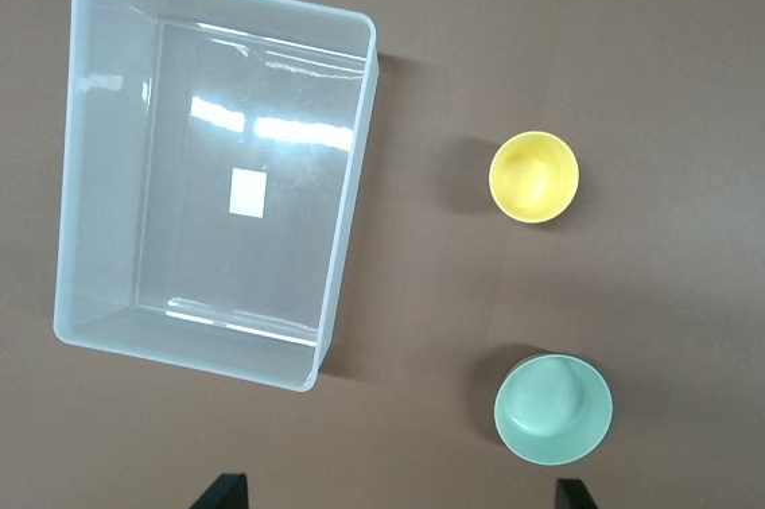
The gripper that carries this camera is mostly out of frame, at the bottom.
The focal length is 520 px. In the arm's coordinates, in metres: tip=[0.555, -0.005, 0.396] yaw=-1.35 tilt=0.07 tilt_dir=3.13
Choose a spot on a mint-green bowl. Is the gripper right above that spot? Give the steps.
Mint-green bowl: at (554, 410)
Spot straight below the gripper: (432, 308)
Gap right in the picture: about 0.133 m
Gap up in the picture: about -0.117 m
Picture right, in the arm's axes = (cos(yaw), sin(yaw)) = (cos(-1.35), sin(-1.35)) = (0.219, -0.976)
Picture up, in the arm's axes = (-sin(yaw), cos(yaw)) = (0.976, 0.219)
Move = gap right * picture right + gap up * picture up = 0.133 * (0.219, -0.976) + (-0.117) * (0.976, 0.219) = (-0.085, -0.155) m
Target = tip + move = (0.555, -0.005) + (-0.085, -0.155) = (0.470, -0.160) m
Distance to move = sqrt((-0.085)^2 + (-0.155)^2) = 0.177 m
Lined up (within 0.02 m)? 0.177 >= 0.02, so no
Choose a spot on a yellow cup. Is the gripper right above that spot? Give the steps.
Yellow cup: at (535, 178)
Spot straight below the gripper: (432, 308)
Gap right in the picture: about 0.107 m
Gap up in the picture: about 0.132 m
Picture right, in the arm's axes = (cos(yaw), sin(yaw)) = (cos(-1.35), sin(-1.35)) = (0.219, -0.976)
Picture up, in the arm's axes = (-sin(yaw), cos(yaw)) = (0.976, 0.219)
Move = gap right * picture right + gap up * picture up = 0.107 * (0.219, -0.976) + 0.132 * (0.976, 0.219) = (0.152, -0.076) m
Target = tip + move = (0.555, -0.005) + (0.152, -0.076) = (0.707, -0.081) m
Distance to move = sqrt(0.152^2 + (-0.076)^2) = 0.170 m
Lined up (within 0.02 m)? 0.170 >= 0.02, so no
